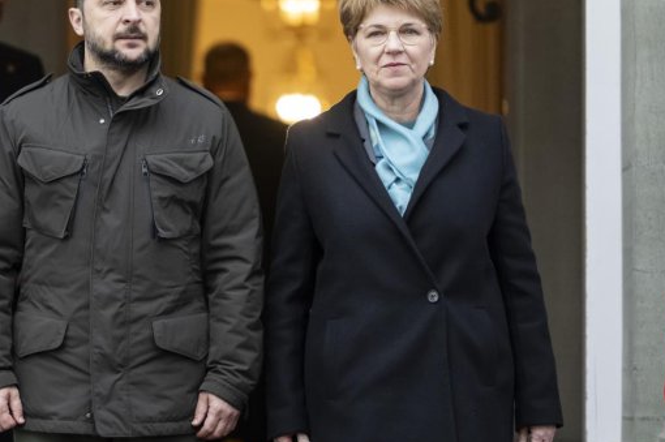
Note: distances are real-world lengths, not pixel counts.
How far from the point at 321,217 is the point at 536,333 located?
1.96 feet

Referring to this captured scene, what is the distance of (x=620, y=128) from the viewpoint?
1009 cm

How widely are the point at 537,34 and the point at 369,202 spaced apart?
672 centimetres

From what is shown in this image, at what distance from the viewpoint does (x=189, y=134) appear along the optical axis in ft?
27.0

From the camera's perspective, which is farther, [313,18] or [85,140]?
[313,18]

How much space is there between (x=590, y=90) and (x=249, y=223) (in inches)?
87.4

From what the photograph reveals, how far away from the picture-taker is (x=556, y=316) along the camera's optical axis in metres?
14.4

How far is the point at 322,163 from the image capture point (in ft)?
26.6

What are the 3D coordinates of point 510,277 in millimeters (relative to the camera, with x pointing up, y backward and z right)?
(-137, -8152, 435)

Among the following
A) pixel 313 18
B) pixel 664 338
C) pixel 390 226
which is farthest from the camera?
pixel 313 18

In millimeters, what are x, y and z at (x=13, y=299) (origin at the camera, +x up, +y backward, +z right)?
(-193, -8195, -786)

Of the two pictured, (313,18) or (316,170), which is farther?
(313,18)

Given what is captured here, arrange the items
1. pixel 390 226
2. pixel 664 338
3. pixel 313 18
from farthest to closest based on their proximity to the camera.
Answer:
pixel 313 18 > pixel 664 338 > pixel 390 226

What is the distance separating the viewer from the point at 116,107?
323 inches

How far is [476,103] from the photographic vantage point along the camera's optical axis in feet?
47.8

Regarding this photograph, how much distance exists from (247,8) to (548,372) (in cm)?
1628

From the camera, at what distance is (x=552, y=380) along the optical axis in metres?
8.13

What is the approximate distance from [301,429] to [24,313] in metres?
0.73

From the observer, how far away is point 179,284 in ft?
26.5

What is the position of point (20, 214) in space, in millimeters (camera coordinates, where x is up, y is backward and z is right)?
(16, -8195, -770)

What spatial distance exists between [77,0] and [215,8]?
50.9 feet

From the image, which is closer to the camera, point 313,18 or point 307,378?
point 307,378

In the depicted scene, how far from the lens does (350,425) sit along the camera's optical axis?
7.97 metres
